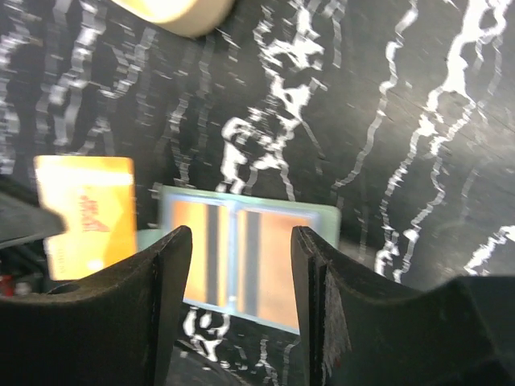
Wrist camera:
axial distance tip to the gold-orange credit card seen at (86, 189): 4.9 cm
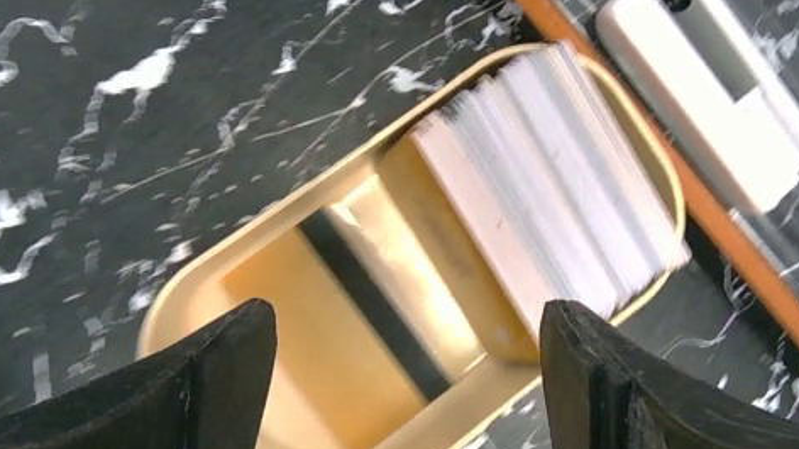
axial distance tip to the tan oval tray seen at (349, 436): 2.0 cm
